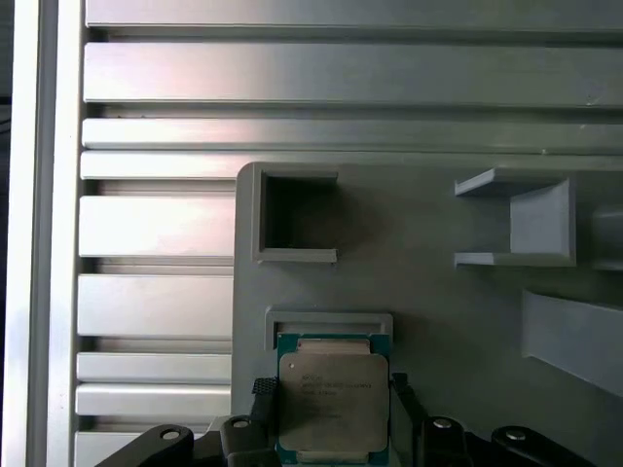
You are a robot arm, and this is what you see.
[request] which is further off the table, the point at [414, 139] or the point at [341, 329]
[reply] point at [341, 329]
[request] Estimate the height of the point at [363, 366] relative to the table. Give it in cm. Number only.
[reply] 4.5
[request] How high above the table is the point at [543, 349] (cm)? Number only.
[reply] 2.0
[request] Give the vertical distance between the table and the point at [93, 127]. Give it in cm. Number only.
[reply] 0.0
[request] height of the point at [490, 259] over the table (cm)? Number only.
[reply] 4.4
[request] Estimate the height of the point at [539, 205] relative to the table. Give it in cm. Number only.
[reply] 3.0
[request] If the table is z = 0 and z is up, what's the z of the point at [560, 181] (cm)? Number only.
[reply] 4.4
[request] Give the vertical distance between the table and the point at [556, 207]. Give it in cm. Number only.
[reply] 4.0
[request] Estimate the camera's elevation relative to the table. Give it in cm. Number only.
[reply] 19.5
